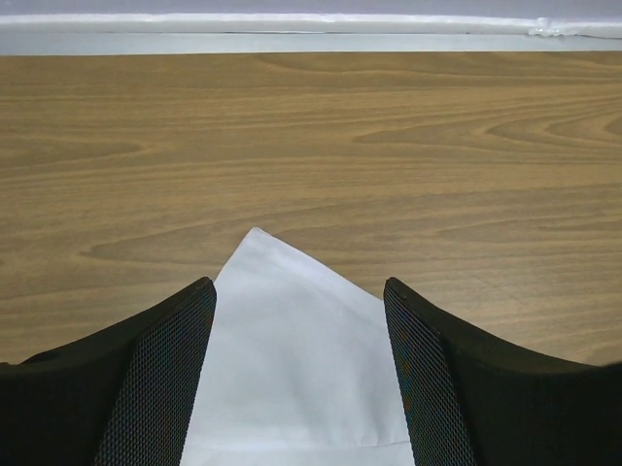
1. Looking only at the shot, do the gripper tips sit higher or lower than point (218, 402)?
higher
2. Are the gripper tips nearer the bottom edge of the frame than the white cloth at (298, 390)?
no
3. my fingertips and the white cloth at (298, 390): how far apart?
roughly 11.8 centimetres
